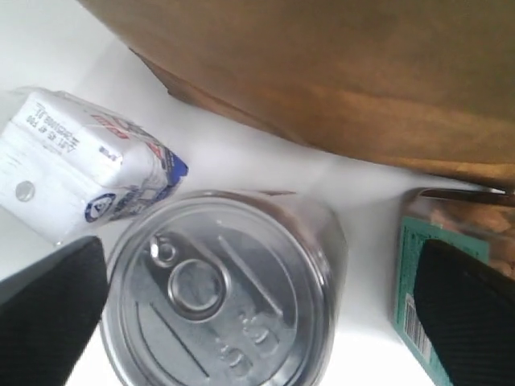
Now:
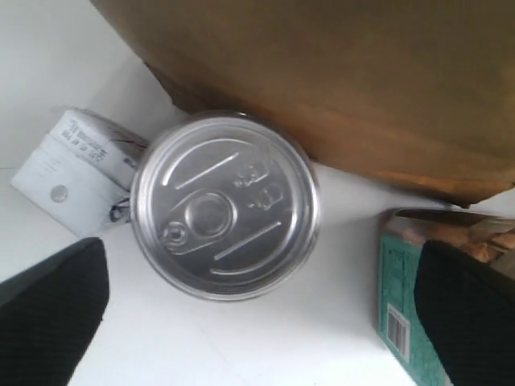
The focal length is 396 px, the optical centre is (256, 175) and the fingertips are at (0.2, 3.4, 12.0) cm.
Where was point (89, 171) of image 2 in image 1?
[59, 164]
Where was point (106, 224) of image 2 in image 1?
[81, 225]
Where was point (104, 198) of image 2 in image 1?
[77, 195]
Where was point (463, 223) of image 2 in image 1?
[504, 204]
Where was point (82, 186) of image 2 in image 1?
[51, 181]
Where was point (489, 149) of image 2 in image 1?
out of view
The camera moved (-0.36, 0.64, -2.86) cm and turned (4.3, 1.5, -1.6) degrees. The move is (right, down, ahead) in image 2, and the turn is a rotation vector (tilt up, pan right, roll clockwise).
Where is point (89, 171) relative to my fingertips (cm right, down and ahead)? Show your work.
Match in image 1: (59, 164)
Lens distortion: small
Corrected for the turn = (59, 164) rotated by (-4.3, -1.5, 1.6) degrees = (46, 188)
Shift in x = 46 - 89 = -43 px
Pixels from centre = 46 - 256 = -210 px
Depth = (focal length × move right - pixels from centre × move ahead) / shift = (396 × (-0.36) - (-210) × (-2.86)) / (-43) = (-142.56 - 600.6) / (-43) = -743.16 / (-43) = 17.3 cm
Right of the camera = (x - centre x) × depth / focal length = (89 - 256) × 17.3 / 396 = -7.3 cm
Down from the camera = (y - centre y) × depth / focal length = (171 - 175) × 17.3 / 396 = -0.2 cm
Offset = (right, down, depth) - fingertips = (-7.3, -0.2, 17.3) - (0.2, 3.4, 12.0) = (-7.5, -3.6, 5.3) cm
Between the fingers? no
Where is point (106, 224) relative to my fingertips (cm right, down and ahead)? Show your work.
Match in image 1: (81, 225)
Lens distortion: small
Corrected for the turn = (81, 225) rotated by (-4.3, -1.5, 1.6) degrees = (64, 251)
Shift in x = 64 - 106 = -42 px
Pixels from centre = 64 - 256 = -192 px
Depth = (focal length × move right - pixels from centre × move ahead) / shift = (396 × (-0.36) - (-192) × (-2.86)) / (-42) = (-142.56 - 549.12) / (-42) = -691.68 / (-42) = 16.5 cm
Right of the camera = (x - centre x) × depth / focal length = (106 - 256) × 16.5 / 396 = -6.2 cm
Down from the camera = (y - centre y) × depth / focal length = (224 - 175) × 16.5 / 396 = 2.0 cm
Offset = (right, down, depth) - fingertips = (-6.2, 2.0, 16.5) - (0.2, 3.4, 12.0) = (-6.4, -1.4, 4.5) cm
Between the fingers? no
